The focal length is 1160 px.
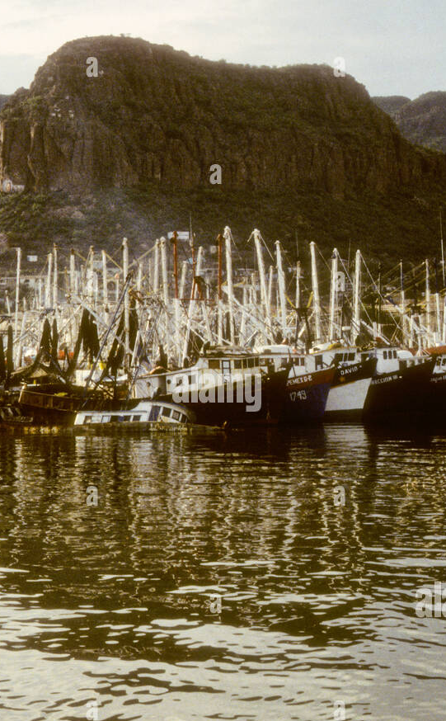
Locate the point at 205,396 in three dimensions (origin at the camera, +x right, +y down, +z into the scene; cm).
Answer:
(-89, 185, 5955)

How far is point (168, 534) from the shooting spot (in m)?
24.4

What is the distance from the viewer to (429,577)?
19.4m

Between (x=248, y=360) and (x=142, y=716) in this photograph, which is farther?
(x=248, y=360)

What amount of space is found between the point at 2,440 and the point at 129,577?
3622cm

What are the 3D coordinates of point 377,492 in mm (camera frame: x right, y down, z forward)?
(4259, 3632, 31928)

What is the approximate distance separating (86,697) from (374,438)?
41915 mm

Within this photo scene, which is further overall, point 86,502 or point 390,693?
point 86,502

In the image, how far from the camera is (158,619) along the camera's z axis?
16.5 metres

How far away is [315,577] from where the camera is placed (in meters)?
19.5

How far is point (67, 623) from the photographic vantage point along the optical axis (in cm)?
1619

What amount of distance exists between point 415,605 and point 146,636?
430cm

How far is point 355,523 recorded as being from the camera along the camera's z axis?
25.8m

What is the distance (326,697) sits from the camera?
41.1 ft

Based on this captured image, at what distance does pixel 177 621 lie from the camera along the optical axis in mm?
16324

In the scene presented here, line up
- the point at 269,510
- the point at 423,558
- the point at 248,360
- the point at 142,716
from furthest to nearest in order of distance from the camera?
the point at 248,360, the point at 269,510, the point at 423,558, the point at 142,716

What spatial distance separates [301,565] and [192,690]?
8.08 metres

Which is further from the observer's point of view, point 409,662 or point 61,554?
point 61,554

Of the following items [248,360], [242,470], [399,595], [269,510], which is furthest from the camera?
[248,360]

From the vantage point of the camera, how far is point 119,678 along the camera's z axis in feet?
43.7

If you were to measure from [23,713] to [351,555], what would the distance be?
420 inches

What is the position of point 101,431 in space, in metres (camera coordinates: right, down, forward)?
(-6.03, 3.51, 57.61)

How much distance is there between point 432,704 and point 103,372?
51.6 metres
